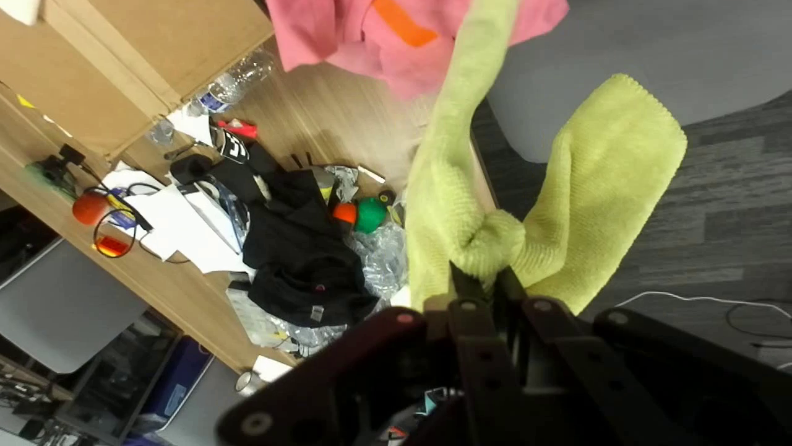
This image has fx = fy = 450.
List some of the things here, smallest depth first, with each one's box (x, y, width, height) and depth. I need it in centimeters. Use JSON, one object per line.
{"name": "pink cloth", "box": [267, 0, 301, 98], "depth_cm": 33.1}
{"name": "cardboard box", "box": [0, 0, 273, 157], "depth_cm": 49.9}
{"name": "clear plastic bottle", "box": [190, 46, 84, 69], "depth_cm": 73.4}
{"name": "gray chair", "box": [488, 0, 304, 162], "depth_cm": 77.0}
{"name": "red plastic object", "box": [217, 121, 40, 18], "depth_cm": 87.0}
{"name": "white paper sheet", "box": [167, 102, 47, 45], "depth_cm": 88.7}
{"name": "black fabric garment", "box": [243, 170, 134, 158], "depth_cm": 91.0}
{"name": "orange ball", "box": [332, 203, 25, 23], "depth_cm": 92.4}
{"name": "clear plastic bag", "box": [146, 119, 28, 27], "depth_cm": 92.8}
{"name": "green ball", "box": [355, 198, 32, 36], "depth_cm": 93.9}
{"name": "clear plastic bag", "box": [346, 222, 62, 78], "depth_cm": 95.6}
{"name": "white paper sheet", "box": [134, 185, 119, 89], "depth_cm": 109.9}
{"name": "orange ball", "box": [72, 192, 39, 33], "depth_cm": 110.7}
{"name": "red plastic object", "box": [93, 236, 36, 21], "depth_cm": 127.5}
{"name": "white paper sheet", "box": [252, 356, 41, 27], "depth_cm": 175.4}

